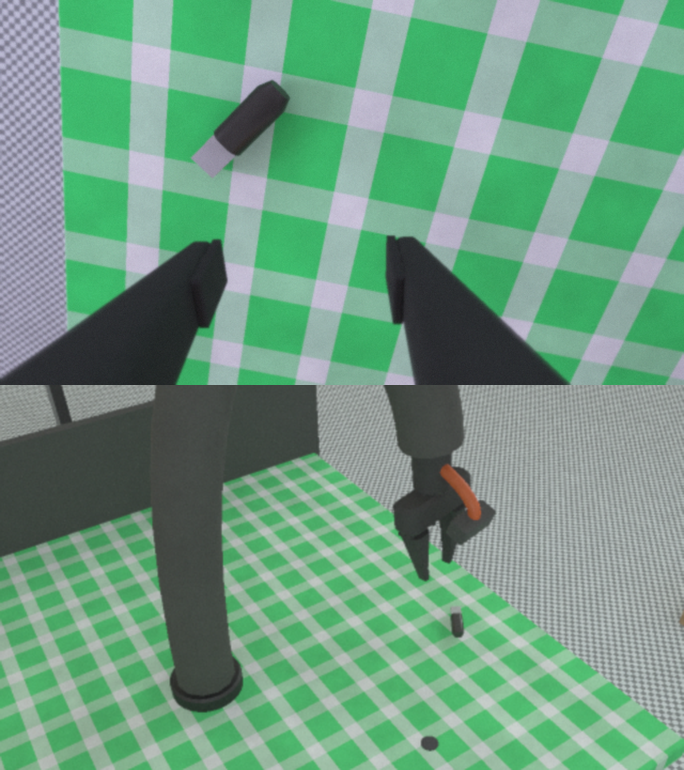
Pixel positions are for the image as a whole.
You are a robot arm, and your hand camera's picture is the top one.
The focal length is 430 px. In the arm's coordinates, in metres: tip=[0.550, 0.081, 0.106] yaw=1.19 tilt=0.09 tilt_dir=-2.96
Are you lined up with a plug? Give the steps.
Plug: pixel (243, 127)
Spot straight below the gripper: (334, 143)
Error right in the picture: about -0.040 m
Error up in the picture: about 0.011 m
Picture right, in the arm's axes = (cos(yaw), sin(yaw)) = (cos(1.19), sin(1.19)) = (0.372, 0.928)
Picture up, in the arm's axes = (-sin(yaw), cos(yaw)) = (-0.928, 0.372)
Move = error right * picture right + error up * picture up = -0.040 * (0.372, 0.928) + 0.011 * (-0.928, 0.372) = (-0.025, -0.033) m
New position = tip + move = (0.550, 0.081) + (-0.025, -0.033) = (0.525, 0.048) m
Distance to move = sqrt((-0.025)^2 + (-0.033)^2) = 0.041 m
Lined up (within 0.02 m)? 0.041 >= 0.02, so no
